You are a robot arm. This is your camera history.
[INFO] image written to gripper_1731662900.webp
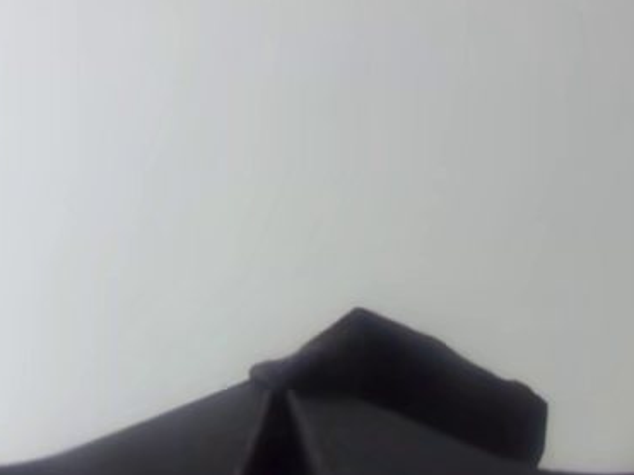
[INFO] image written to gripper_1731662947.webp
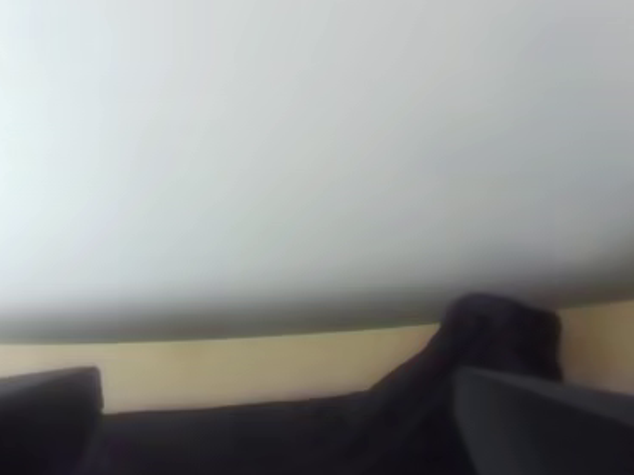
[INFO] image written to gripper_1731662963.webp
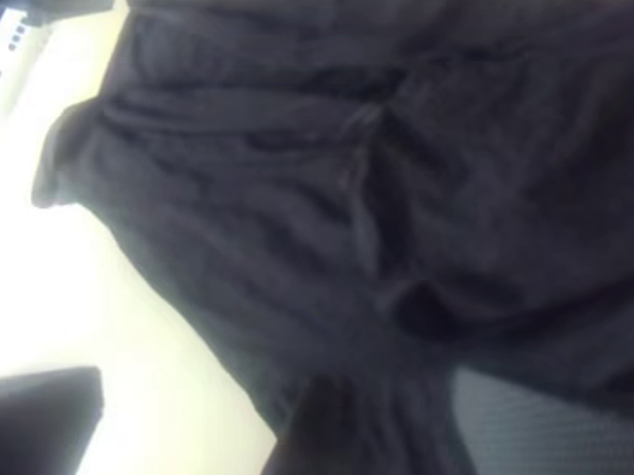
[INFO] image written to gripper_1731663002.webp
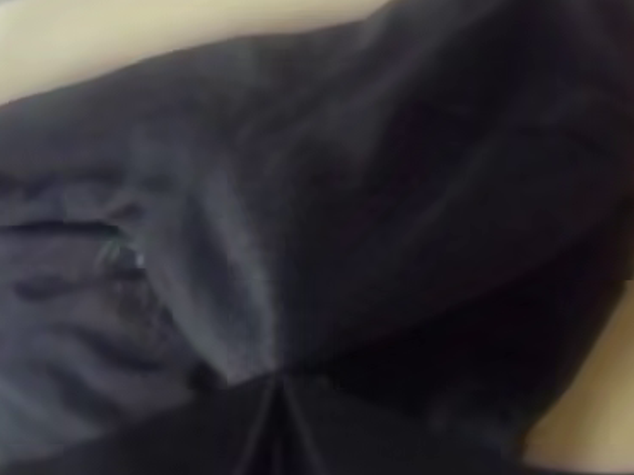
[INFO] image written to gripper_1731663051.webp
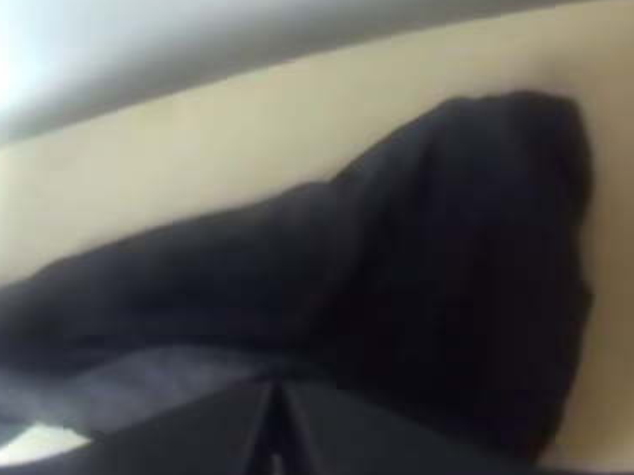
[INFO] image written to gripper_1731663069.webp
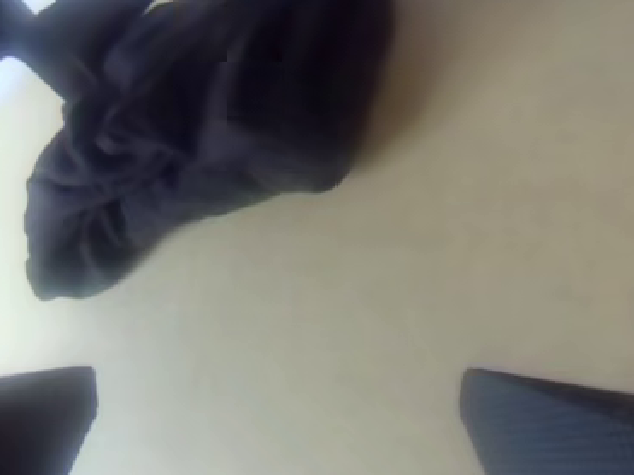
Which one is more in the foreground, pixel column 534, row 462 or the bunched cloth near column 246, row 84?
Closer: pixel column 534, row 462
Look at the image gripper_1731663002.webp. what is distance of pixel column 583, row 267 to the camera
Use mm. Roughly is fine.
The camera is 204 millimetres from pixel column 583, row 267.
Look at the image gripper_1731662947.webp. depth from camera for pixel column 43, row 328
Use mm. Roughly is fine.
Maybe 810 millimetres.
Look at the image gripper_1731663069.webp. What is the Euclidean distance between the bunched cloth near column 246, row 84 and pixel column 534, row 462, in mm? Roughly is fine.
About 221 millimetres.
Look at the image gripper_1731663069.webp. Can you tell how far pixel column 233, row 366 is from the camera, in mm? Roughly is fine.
I'd say 286 millimetres.
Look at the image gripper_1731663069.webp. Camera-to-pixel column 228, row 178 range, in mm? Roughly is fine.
It's about 301 millimetres away.
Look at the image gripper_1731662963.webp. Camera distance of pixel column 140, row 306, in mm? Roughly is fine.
Somewhere near 470 millimetres.
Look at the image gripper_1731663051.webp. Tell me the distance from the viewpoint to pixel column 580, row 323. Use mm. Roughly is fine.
I'd estimate 252 millimetres.
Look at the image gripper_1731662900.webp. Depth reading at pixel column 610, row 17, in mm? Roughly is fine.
I'd estimate 453 millimetres.
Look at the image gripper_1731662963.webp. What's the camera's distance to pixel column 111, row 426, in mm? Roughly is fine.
The camera is 455 millimetres from pixel column 111, row 426.
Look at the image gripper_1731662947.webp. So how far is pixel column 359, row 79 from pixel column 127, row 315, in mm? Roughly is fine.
My estimate is 458 millimetres.
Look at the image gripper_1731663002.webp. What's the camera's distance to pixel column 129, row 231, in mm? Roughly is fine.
Depth: 292 millimetres.
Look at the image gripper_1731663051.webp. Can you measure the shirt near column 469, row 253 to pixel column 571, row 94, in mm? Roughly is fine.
Around 101 millimetres, point to point.
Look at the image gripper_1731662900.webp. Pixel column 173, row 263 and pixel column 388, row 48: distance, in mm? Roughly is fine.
It comes to 260 millimetres.
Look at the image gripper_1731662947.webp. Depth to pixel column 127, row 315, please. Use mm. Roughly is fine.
About 728 millimetres.
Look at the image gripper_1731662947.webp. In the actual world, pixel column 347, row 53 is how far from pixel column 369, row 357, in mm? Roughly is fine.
About 233 millimetres.
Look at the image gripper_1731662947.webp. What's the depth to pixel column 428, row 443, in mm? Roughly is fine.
Approximately 350 millimetres.
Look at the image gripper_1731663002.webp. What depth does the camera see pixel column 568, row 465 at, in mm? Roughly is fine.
Somewhere near 213 millimetres.
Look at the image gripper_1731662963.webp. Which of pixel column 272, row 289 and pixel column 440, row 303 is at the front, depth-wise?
Pixel column 440, row 303 is nearer the lens.
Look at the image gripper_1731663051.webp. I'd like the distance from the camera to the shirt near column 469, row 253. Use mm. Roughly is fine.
About 280 millimetres.
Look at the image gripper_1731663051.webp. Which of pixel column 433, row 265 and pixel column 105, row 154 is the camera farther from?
It would be pixel column 105, row 154.
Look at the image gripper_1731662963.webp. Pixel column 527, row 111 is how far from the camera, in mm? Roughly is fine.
284 millimetres or so.
